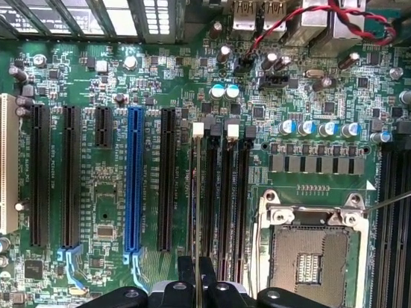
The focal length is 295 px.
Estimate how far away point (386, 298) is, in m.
0.193
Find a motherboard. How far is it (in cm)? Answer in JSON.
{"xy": [109, 201], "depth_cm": 19.3}
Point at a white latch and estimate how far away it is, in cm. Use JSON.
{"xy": [197, 128], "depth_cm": 17.3}
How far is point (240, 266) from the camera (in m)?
0.191
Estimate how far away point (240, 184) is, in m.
0.187
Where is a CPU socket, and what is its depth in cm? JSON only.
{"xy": [310, 265], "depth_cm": 19.2}
